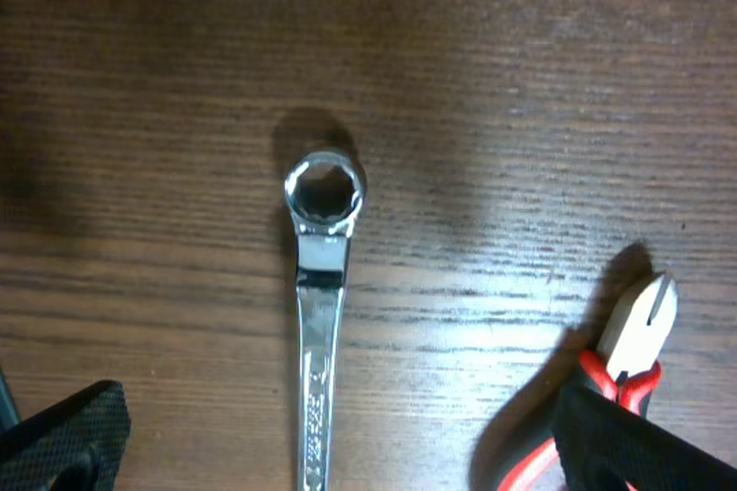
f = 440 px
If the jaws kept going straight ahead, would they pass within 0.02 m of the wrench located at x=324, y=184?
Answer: No.
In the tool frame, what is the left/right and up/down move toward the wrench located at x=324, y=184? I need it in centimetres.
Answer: left: 0.4; up: 3.9
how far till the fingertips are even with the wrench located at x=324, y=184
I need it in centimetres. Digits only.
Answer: 3.3
